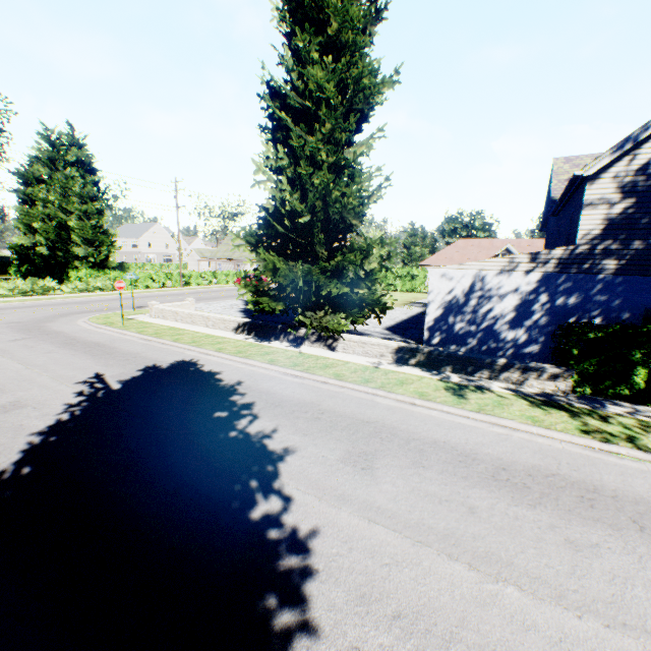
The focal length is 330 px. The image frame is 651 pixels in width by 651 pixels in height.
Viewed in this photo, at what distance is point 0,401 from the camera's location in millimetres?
8180

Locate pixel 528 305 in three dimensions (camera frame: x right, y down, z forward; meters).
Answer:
(7.88, -0.77, 12.64)

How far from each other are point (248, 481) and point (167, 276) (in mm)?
35916

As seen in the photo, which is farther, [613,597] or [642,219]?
[642,219]

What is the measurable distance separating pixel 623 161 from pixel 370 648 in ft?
48.2

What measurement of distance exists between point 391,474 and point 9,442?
7435mm

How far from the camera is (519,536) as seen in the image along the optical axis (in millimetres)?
4559

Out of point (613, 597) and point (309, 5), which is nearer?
point (613, 597)

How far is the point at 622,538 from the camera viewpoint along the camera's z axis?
4574 millimetres

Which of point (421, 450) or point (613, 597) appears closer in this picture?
point (613, 597)

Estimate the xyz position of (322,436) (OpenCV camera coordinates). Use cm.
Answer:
(-5, 239, 699)

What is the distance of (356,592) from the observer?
12.2 ft

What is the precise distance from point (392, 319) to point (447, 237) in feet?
156

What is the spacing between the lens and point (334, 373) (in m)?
10.6

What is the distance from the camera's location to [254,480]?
554 cm

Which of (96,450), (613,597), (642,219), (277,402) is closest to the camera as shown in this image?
(613,597)

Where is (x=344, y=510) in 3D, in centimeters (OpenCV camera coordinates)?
(29, 280, 495)

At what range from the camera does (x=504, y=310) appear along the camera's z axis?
1309cm

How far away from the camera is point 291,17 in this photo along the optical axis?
456 inches

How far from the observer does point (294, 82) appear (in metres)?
11.9

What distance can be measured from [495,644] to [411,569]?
1017mm

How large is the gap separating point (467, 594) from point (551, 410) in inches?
248

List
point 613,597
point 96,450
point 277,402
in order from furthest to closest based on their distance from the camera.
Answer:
point 277,402 > point 96,450 > point 613,597
